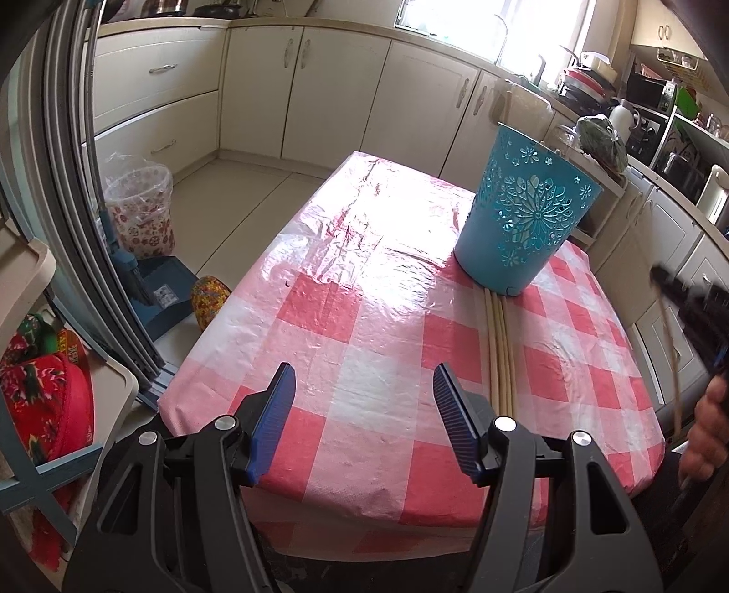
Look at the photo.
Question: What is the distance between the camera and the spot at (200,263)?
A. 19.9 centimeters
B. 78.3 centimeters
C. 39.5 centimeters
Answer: B.

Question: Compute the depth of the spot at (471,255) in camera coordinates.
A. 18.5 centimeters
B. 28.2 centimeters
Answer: B.

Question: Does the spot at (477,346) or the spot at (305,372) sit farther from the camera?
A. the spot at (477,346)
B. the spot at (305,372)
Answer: A.

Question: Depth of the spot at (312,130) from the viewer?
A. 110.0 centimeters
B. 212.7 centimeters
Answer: A.

